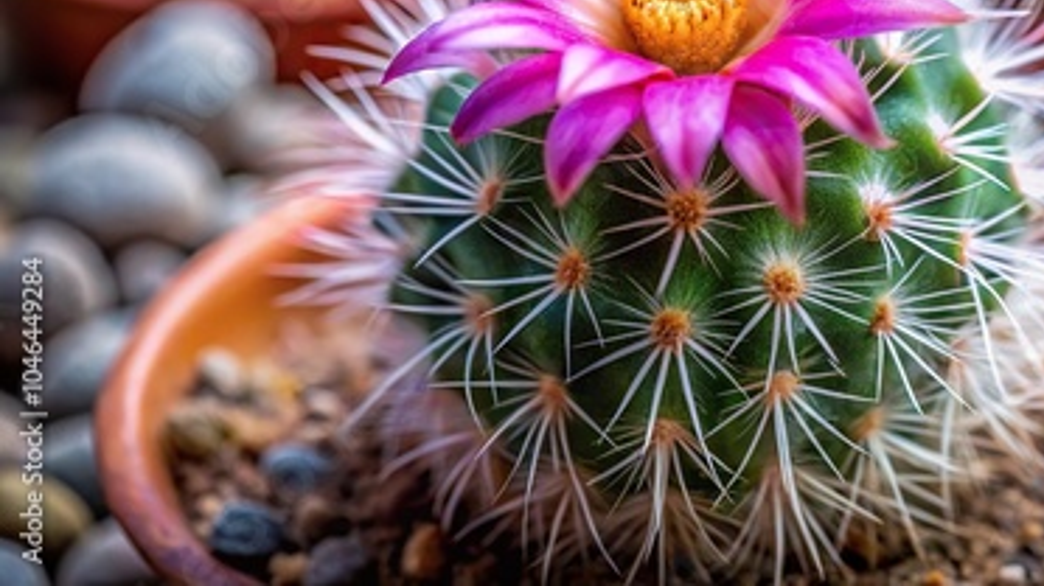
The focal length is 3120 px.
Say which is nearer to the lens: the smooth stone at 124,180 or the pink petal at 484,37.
the pink petal
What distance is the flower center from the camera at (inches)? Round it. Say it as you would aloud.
nine inches
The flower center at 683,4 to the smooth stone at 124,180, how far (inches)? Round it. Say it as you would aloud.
four inches
